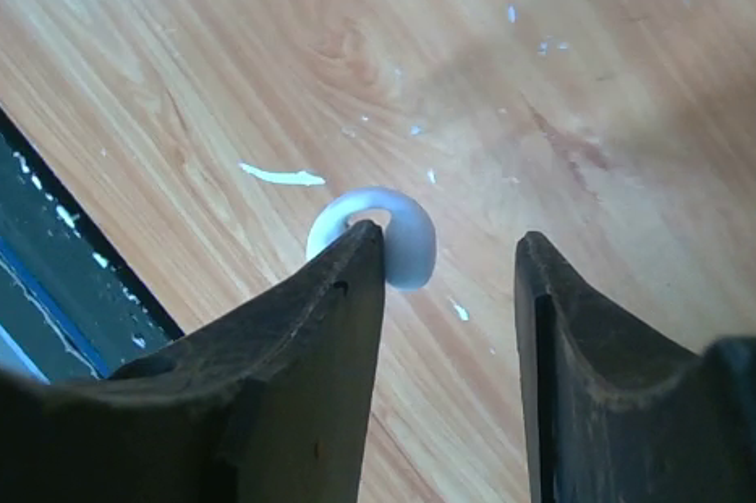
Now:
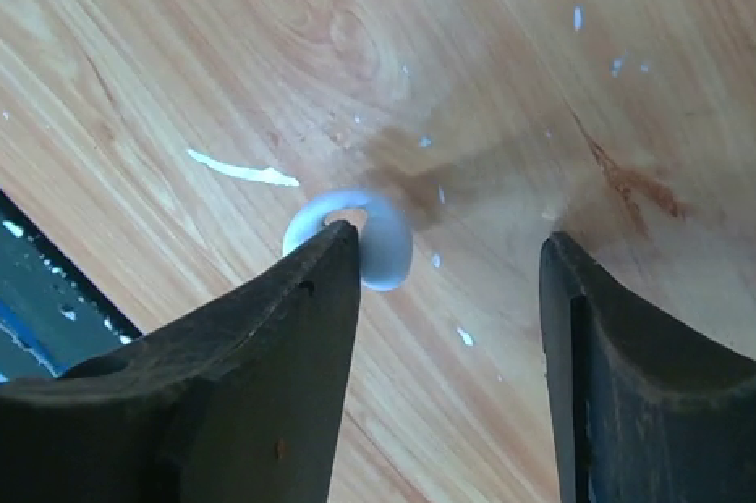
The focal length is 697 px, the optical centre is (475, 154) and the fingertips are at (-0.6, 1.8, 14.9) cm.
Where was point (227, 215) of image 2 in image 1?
[268, 218]
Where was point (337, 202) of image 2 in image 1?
[361, 202]
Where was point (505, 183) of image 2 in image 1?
[477, 158]
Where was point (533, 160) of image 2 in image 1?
[495, 135]
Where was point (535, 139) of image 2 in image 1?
[494, 117]
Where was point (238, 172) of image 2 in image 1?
[278, 178]
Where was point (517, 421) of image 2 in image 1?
[509, 396]
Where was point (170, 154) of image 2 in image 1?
[227, 169]
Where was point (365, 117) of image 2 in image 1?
[370, 115]
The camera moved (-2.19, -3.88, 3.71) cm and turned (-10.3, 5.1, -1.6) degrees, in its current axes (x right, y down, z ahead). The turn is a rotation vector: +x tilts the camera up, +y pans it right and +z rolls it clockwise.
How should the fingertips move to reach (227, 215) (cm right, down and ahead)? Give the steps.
Match in image 1: (268, 218)
Lens distortion: small
Corrected for the turn = (268, 218) rotated by (10.3, -5.1, 1.6) degrees = (198, 85)
Shift in y = 85 - 215 = -130 px
Pixels from centre = 85 - 154 = -69 px
Depth = (focal length · move down - pixels from centre · move ahead) / shift = (697 · (-3.88) - (-69) · 3.71) / (-130) = (-2704.36 - (-255.99)) / (-130) = -2448.37 / (-130) = 18.8 cm
Right of the camera = (x - centre x) · depth / focal length = (227 - 475) · 18.8 / 697 = -6.7 cm
Down from the camera = (y - centre y) · depth / focal length = (215 - 154) · 18.8 / 697 = 1.6 cm
Offset = (right, down, depth) - fingertips = (-6.7, 1.6, 18.8) - (-0.6, 1.8, 14.9) = (-6.1, -0.2, 3.9) cm
If I closed now, would that point be between the fingertips? no
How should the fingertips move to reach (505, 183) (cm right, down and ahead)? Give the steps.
Match in image 1: (477, 158)
Lens distortion: small
Corrected for the turn = (477, 158) rotated by (10.3, -5.1, 1.6) degrees = (416, 30)
Shift in y = 30 - 183 = -153 px
Pixels from centre = 30 - 154 = -124 px
Depth = (focal length · move down - pixels from centre · move ahead) / shift = (697 · (-3.88) - (-124) · 3.71) / (-153) = (-2704.36 - (-460.04)) / (-153) = -2244.32 / (-153) = 14.7 cm
Right of the camera = (x - centre x) · depth / focal length = (505 - 475) · 14.7 / 697 = 0.6 cm
Down from the camera = (y - centre y) · depth / focal length = (183 - 154) · 14.7 / 697 = 0.6 cm
Offset = (right, down, depth) - fingertips = (0.6, 0.6, 14.7) - (-0.6, 1.8, 14.9) = (1.2, -1.2, -0.2) cm
If I closed now, would that point be between the fingertips? maybe
